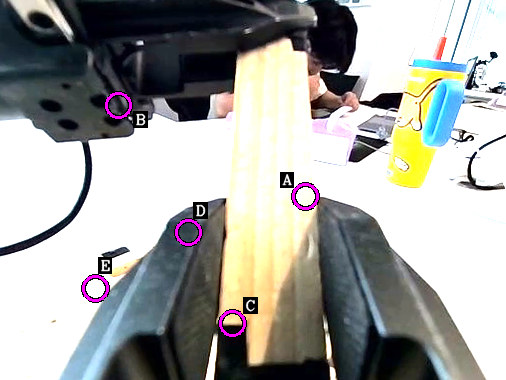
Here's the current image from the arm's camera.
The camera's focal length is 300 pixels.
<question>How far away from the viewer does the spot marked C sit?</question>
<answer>Roughly 7.7 cm</answer>
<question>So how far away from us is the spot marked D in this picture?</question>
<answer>Roughly 7.0 cm</answer>
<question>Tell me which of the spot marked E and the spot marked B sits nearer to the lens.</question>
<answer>The spot marked B</answer>
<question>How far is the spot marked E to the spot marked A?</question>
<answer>Roughly 22.5 cm</answer>
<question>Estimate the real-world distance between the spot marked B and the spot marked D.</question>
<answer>Roughly 8.0 cm</answer>
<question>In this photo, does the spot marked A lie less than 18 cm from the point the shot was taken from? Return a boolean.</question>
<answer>True</answer>
